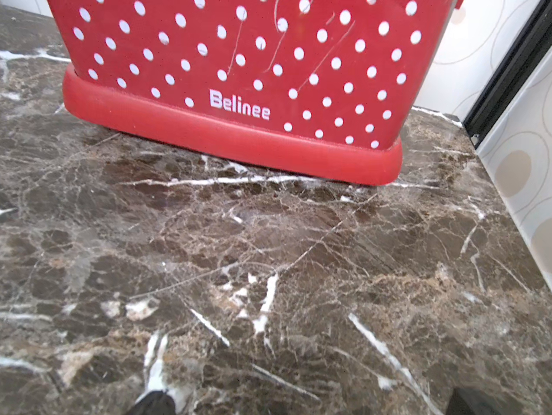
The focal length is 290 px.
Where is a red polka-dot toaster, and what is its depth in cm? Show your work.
Pixel: (274, 72)
Endpoints: (64, 80), (422, 80)
Apparent size = 422 - 64 = 358 px
Physical size ≈ 25.8 cm
Distance = focal length · physical size / apparent size = 290 · 25.8 / 358 = 20.9 cm
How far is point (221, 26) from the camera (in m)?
0.18
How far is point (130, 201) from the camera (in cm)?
20.6
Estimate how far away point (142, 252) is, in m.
0.19
